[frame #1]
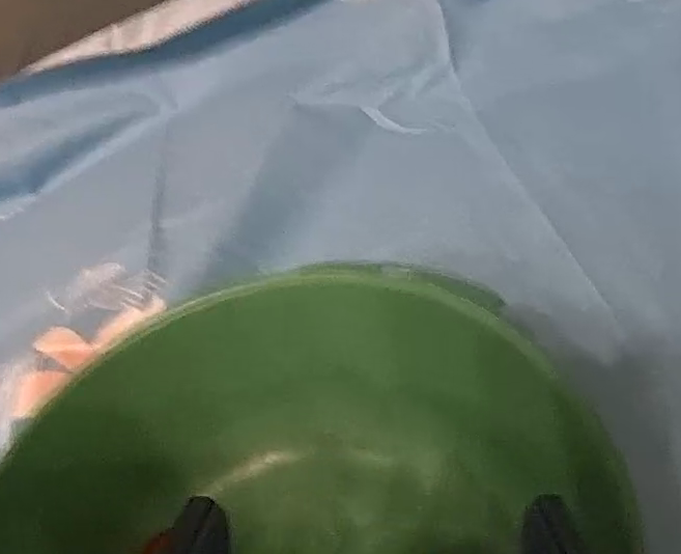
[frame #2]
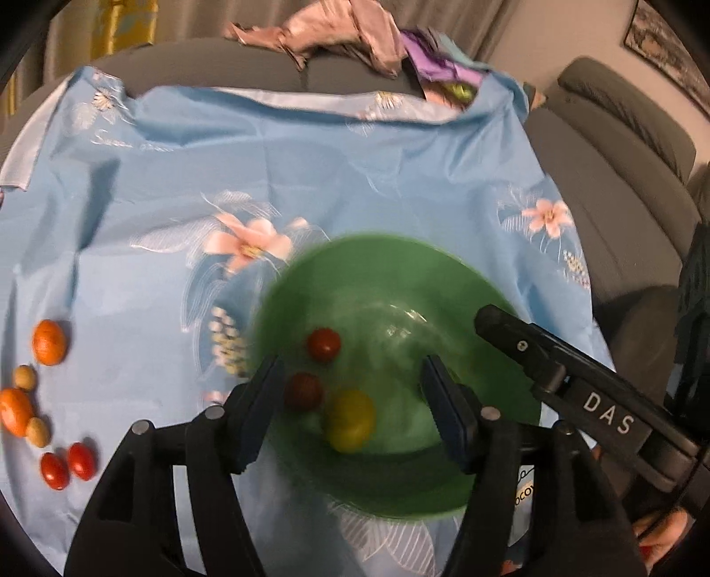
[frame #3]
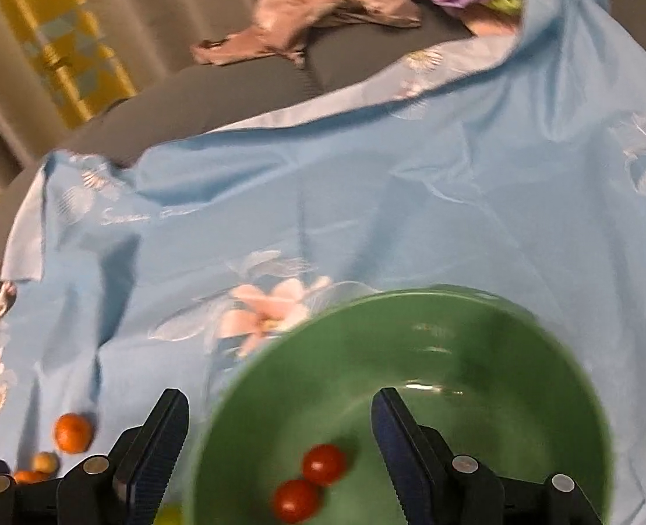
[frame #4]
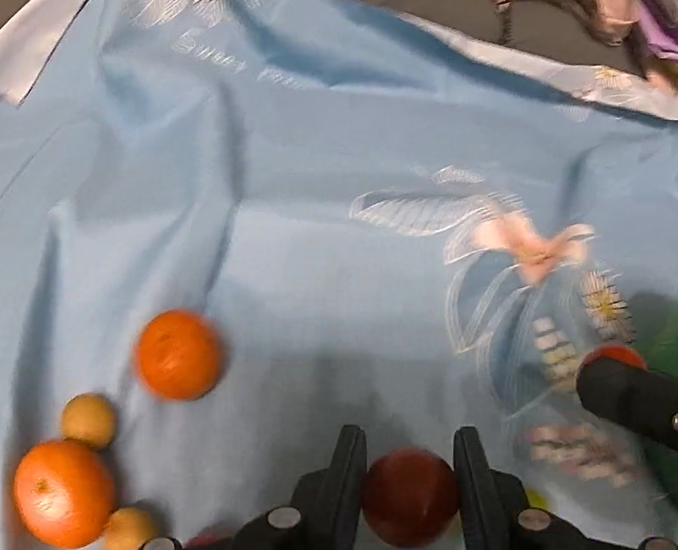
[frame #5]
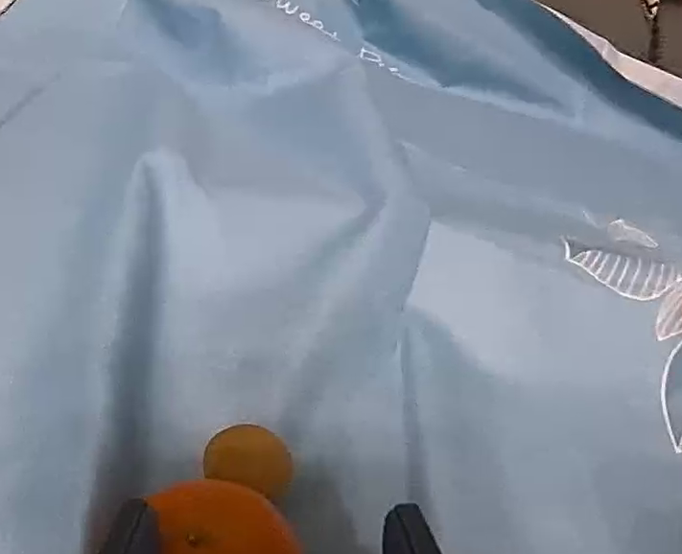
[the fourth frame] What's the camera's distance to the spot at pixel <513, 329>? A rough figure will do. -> Seen from the camera, the spot at pixel <513, 329> lies at a depth of 9 inches.
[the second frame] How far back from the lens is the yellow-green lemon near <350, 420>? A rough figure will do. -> The camera is separated from the yellow-green lemon near <350, 420> by 7 inches.
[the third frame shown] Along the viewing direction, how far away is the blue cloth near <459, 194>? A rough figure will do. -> The blue cloth near <459, 194> appears at a camera distance of 15 inches.
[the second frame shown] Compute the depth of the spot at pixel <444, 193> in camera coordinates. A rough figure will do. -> The depth of the spot at pixel <444, 193> is 19 inches.
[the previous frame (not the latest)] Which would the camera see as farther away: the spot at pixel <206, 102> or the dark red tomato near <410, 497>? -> Of the spot at pixel <206, 102> and the dark red tomato near <410, 497>, the camera is farther from the spot at pixel <206, 102>.
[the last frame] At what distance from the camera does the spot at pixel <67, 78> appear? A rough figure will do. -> Seen from the camera, the spot at pixel <67, 78> lies at a depth of 13 inches.
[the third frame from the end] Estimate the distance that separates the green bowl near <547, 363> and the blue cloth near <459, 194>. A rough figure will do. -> The green bowl near <547, 363> and the blue cloth near <459, 194> are 10 inches apart.
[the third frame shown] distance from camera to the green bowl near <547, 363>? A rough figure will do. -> Relative to the camera, the green bowl near <547, 363> sits at a depth of 7 inches.
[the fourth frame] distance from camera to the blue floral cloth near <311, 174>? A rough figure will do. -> The distance from the camera to the blue floral cloth near <311, 174> is 12 inches.
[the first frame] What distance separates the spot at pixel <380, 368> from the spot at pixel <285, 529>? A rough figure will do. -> The spot at pixel <285, 529> lies at a distance from the spot at pixel <380, 368> of about 3 inches.
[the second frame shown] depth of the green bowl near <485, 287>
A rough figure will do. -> The green bowl near <485, 287> lies at roughly 9 inches from the camera.
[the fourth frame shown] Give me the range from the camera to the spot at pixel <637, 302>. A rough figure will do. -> From the lens, the spot at pixel <637, 302> is about 12 inches away.
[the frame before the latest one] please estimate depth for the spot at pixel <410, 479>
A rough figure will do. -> From the lens, the spot at pixel <410, 479> is about 4 inches away.
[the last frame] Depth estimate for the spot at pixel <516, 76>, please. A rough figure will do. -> From the lens, the spot at pixel <516, 76> is about 20 inches away.
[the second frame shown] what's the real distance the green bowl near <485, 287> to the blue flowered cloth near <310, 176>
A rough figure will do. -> Straight-line distance, the green bowl near <485, 287> to the blue flowered cloth near <310, 176>: 11 inches.
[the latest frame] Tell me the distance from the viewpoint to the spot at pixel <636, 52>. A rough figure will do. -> From where the picture was taken, the spot at pixel <636, 52> is about 21 inches away.
